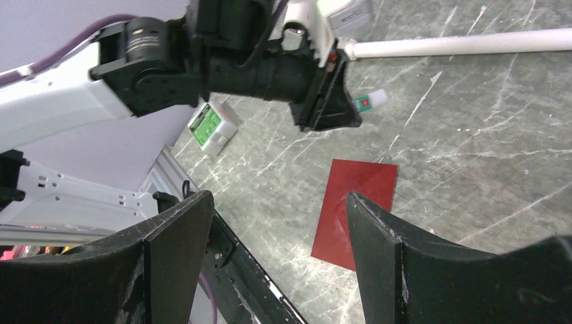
Compared to the spot at (440, 144), how much farther from the lens is the spot at (316, 171)?
A: 47 mm
B: 102 mm
Answer: B
how much further is the spot at (219, 125) than the spot at (354, 46) from the cam
A: 253 mm
B: 124 mm
Answer: B
the depth at the spot at (419, 138)?
A: 776 mm
B: 240 mm
C: 1396 mm
D: 431 mm
Answer: D
